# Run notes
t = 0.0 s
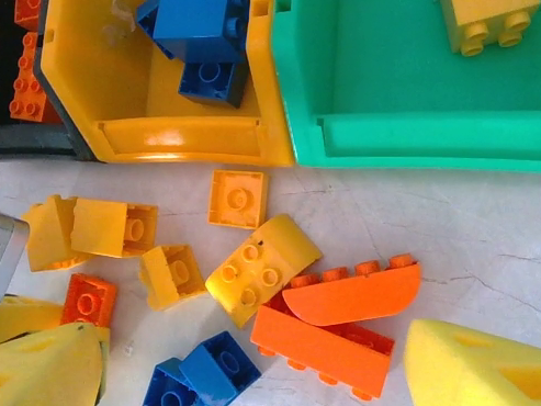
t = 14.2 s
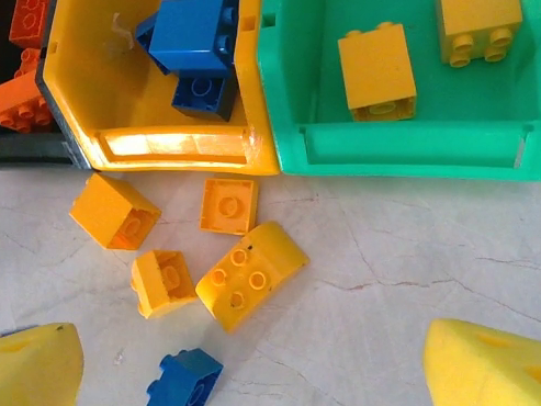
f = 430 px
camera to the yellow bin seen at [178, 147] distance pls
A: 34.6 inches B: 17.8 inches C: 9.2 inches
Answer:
C
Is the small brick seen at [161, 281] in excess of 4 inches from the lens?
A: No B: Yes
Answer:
B
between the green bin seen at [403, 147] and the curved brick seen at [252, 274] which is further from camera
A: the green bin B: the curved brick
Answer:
B
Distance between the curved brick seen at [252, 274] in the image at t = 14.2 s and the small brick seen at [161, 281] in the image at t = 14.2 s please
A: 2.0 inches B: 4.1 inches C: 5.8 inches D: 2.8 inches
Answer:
A
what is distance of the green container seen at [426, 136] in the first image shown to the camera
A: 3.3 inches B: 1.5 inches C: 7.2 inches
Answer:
C
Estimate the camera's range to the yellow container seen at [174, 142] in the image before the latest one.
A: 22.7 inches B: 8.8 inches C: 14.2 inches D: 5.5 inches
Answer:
B
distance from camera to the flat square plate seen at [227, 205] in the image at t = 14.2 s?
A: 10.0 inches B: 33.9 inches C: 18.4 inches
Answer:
A
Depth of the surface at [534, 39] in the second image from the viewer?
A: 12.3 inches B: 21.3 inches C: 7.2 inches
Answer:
C
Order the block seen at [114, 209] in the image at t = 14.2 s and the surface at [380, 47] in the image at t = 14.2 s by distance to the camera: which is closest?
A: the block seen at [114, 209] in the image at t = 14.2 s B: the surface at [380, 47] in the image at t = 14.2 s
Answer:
B
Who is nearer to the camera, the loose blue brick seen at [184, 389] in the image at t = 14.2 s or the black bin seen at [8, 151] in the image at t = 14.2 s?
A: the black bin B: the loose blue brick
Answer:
B
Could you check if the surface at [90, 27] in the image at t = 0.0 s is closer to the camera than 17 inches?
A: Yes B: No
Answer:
A
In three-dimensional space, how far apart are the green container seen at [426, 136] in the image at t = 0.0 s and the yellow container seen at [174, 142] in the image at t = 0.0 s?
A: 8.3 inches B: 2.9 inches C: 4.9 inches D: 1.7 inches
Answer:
C
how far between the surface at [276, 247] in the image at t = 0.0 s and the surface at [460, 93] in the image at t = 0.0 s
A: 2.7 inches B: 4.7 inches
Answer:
B
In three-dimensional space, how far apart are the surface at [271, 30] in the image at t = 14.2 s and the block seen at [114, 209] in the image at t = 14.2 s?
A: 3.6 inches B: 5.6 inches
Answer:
B
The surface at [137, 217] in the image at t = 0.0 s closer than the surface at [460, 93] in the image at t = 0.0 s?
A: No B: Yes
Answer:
A
